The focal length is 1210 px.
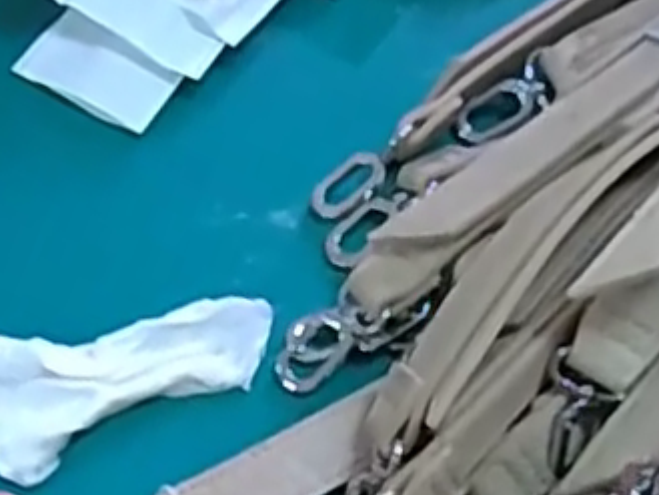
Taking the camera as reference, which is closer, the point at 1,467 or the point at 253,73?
the point at 1,467

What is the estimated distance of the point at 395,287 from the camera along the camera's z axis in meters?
0.387

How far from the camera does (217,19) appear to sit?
0.452 meters

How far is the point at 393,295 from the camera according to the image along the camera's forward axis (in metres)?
0.386

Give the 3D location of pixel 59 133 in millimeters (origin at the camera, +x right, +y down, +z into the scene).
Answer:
(-99, -42, 440)

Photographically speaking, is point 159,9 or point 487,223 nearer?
point 487,223

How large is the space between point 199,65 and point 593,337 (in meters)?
0.182

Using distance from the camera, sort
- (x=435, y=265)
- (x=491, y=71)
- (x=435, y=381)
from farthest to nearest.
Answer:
(x=491, y=71)
(x=435, y=265)
(x=435, y=381)

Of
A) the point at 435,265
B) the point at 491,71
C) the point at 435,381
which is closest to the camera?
the point at 435,381

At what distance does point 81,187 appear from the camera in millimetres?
429

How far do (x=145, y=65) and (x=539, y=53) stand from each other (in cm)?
14.6

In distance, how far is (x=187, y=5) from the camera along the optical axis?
0.452m

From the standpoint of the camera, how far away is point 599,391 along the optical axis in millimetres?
365

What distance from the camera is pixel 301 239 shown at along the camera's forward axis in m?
0.425

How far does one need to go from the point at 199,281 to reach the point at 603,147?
0.142 m

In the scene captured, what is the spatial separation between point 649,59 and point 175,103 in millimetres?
169

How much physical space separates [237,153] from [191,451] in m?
0.112

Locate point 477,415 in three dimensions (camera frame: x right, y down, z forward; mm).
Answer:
(43, 49, 351)

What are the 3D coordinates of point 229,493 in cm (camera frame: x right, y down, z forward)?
(-3.1, 7.6, 37.1)

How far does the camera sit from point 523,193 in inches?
14.76

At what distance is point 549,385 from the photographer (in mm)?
372

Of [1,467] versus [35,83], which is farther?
[35,83]

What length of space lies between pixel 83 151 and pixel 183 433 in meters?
0.114
